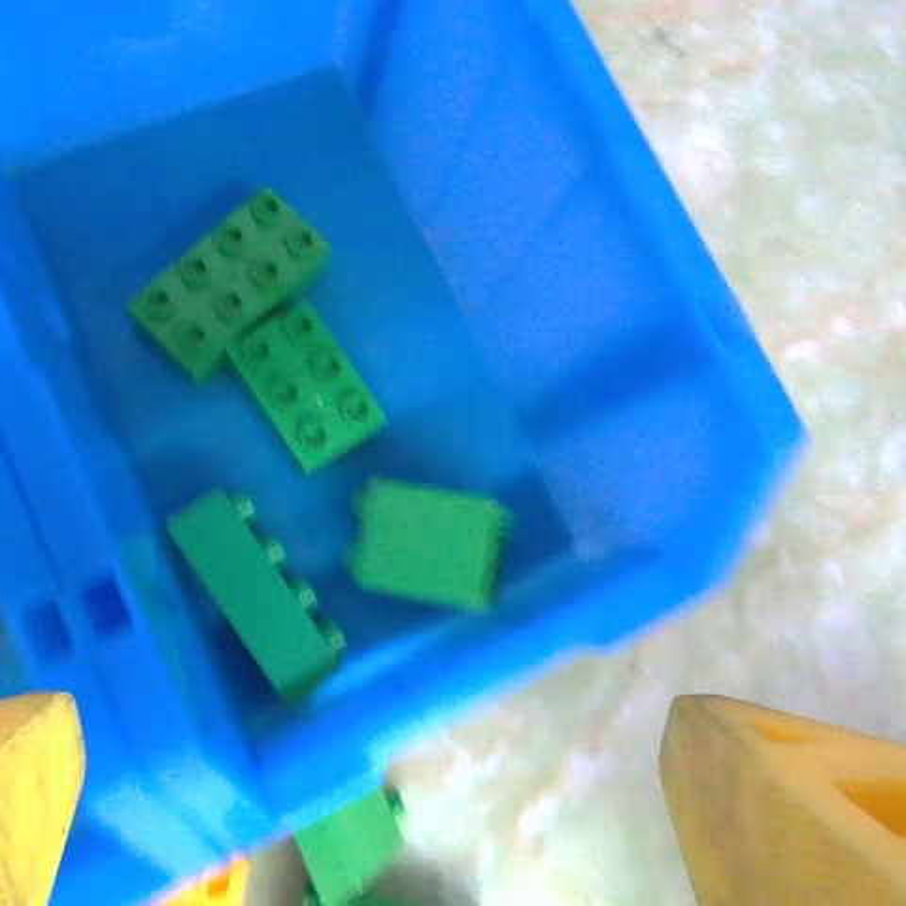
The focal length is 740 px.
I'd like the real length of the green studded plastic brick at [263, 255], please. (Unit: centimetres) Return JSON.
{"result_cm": 6}
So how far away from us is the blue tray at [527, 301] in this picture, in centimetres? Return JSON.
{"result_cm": 23}
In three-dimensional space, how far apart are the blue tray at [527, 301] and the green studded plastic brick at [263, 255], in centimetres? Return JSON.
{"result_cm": 9}
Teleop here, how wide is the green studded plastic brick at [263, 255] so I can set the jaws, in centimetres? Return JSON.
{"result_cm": 3}
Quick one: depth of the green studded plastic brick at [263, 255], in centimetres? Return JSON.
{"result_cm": 25}
